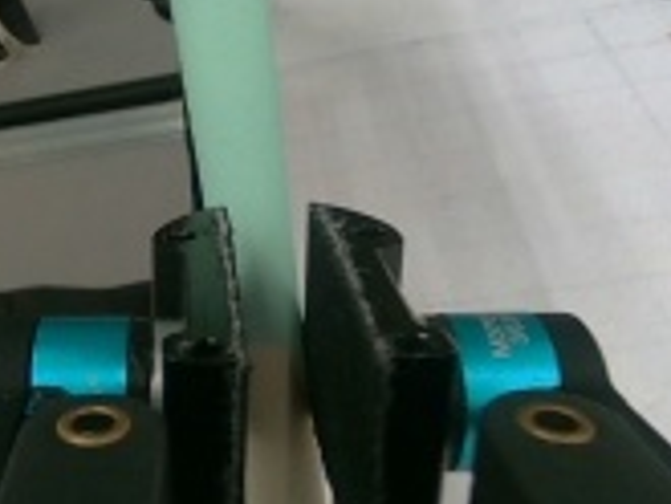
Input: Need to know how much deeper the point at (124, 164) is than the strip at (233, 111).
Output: By about 1204 mm.
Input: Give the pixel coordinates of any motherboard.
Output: I can't see the motherboard here.
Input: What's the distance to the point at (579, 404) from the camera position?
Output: Around 74 mm.
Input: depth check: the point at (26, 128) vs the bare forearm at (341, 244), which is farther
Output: The camera can't see the bare forearm from here.
